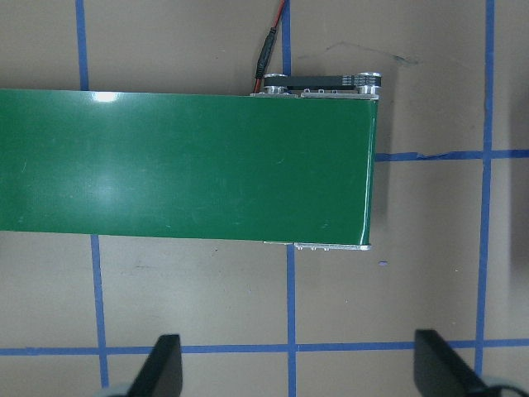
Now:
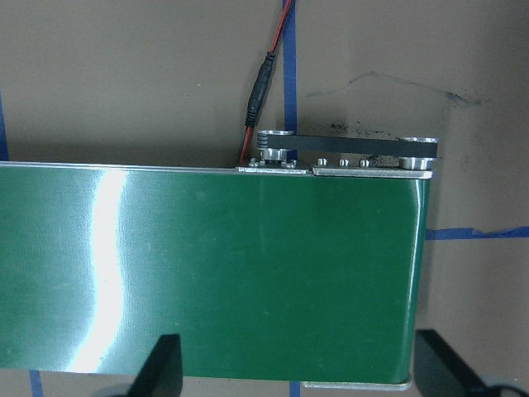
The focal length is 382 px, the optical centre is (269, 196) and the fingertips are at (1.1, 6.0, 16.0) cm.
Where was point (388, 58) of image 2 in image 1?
[353, 32]
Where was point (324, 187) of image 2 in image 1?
[307, 105]
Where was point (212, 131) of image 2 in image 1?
[232, 80]
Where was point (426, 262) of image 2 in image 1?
[384, 178]
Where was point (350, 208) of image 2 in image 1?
[324, 120]
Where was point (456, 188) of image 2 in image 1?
[404, 123]
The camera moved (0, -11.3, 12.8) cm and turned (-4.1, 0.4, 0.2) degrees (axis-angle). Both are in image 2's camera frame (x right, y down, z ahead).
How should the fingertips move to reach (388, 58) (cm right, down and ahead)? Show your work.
Match in image 1: (353, 32)
Lens distortion: small
Without the rotation = (353, 32) rotated by (4.1, -0.4, -0.2) degrees = (352, -1)
Parallax in y = -1 − 58 = -59 px
Pixels from centre = -1 − 196 = -197 px
Depth = (focal length × move down − pixels from centre × move ahead) ÷ parallax = (382 × (-11.3) − (-197) × 12.8) ÷ (-59) = (-4316.6 − (-2521.6)) ÷ (-59) = -1795 ÷ (-59) = 30.4 cm
Right of the camera = (x − centre x) × depth ÷ focal length = (388 − 269) × 30.4 ÷ 382 = 9.5 cm
Down from the camera = (y − centre y) × depth ÷ focal length = (58 − 196) × 30.4 ÷ 382 = -11.0 cm
Offset = (right, down, depth) − fingertips = (9.5, -11.0, 30.4) − (1.1, 6.0, 16.0) = (8.4, -17.0, 14.4) cm
Between the fingers? no
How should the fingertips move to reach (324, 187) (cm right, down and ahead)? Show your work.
Match in image 1: (307, 105)
Lens distortion: small
Without the rotation = (307, 105) rotated by (4.1, -0.4, -0.2) degrees = (305, 76)
Parallax in y = 76 − 187 = -111 px
Pixels from centre = 76 − 196 = -120 px
Depth = (focal length × move down − pixels from centre × move ahead) ÷ parallax = (382 × (-11.3) − (-120) × 12.8) ÷ (-111) = (-4316.6 − (-1536)) ÷ (-111) = -2780.6 ÷ (-111) = 25.1 cm
Right of the camera = (x − centre x) × depth ÷ focal length = (324 − 269) × 25.1 ÷ 382 = 3.6 cm
Down from the camera = (y − centre y) × depth ÷ focal length = (187 − 196) × 25.1 ÷ 382 = -0.6 cm
Offset = (right, down, depth) − fingertips = (3.6, -0.6, 25.1) − (1.1, 6.0, 16.0) = (2.5, -6.6, 9.1) cm
Between the fingers? no
